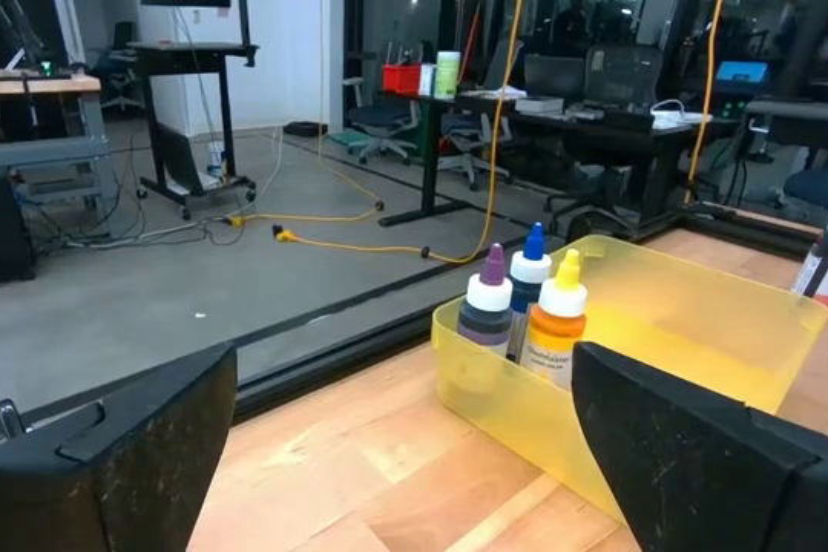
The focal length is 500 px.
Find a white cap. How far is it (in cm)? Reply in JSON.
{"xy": [488, 298], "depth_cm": 30.9}
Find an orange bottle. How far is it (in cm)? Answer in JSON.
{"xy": [557, 327], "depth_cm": 30.1}
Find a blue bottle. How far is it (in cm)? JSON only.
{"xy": [529, 275], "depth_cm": 34.3}
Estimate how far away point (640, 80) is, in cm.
279.6
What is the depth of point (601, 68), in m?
2.94
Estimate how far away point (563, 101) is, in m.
2.24
